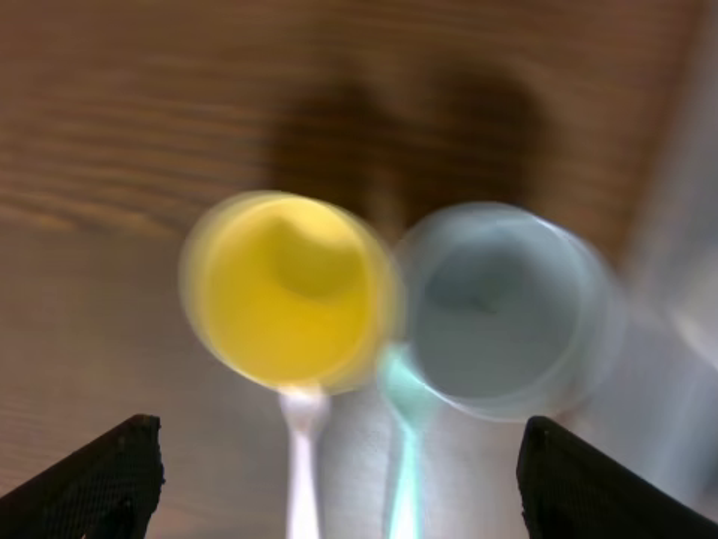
### i need the depth for point [311, 352]
Measure in inches. Reply in plain English.
Roughly 8.0 inches.

### nearer the camera? point [711, 95] or point [11, 466]
Reply in plain English.
It looks like point [711, 95] is nearer.

### Which is closer to where the photo was taken from, point [555, 93] or point [208, 243]? Reply in plain English.
Point [208, 243] sits closer.

### Looking at this photo, what's the depth of point [259, 409], in inches? Reply in plain English.
Around 11.2 inches.

### What depth would a depth sensor at the camera report for point [649, 319], in inches? Reply in plain English.
Around 10.5 inches.

### If I drew a straight line from point [311, 352] to point [649, 319], how long would it be, in inches? Reply in plain English.
roughly 7.3 inches

### how far is point [208, 243] from point [555, 93] in real life
Measure in inches. Reply in plain English.
Somewhere around 7.1 inches.

